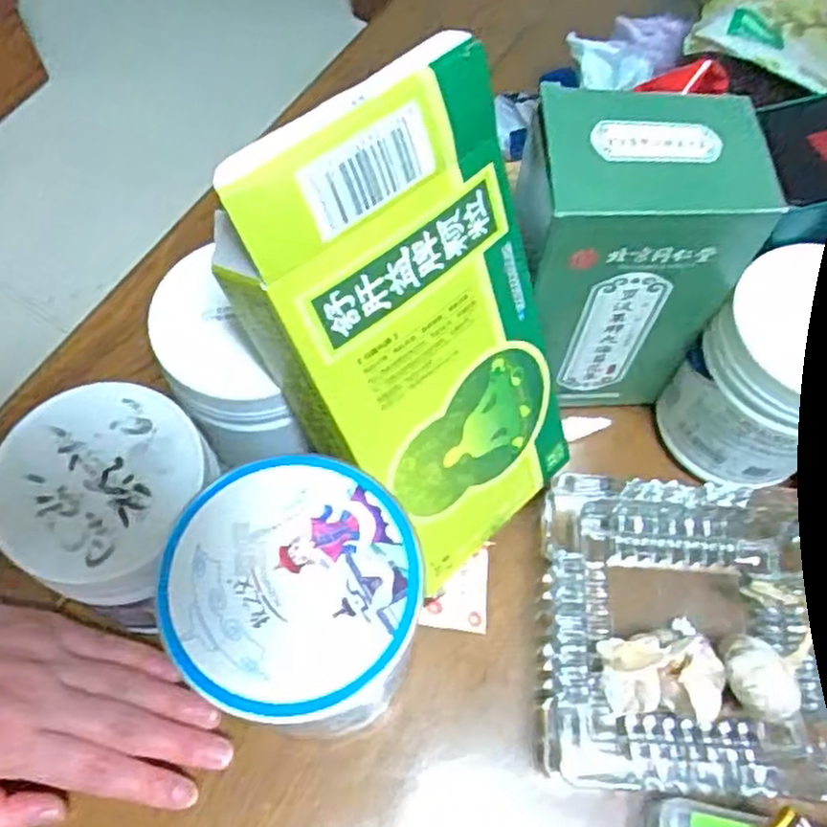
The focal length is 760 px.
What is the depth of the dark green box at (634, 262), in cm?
38.1
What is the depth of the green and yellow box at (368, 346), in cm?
33.4
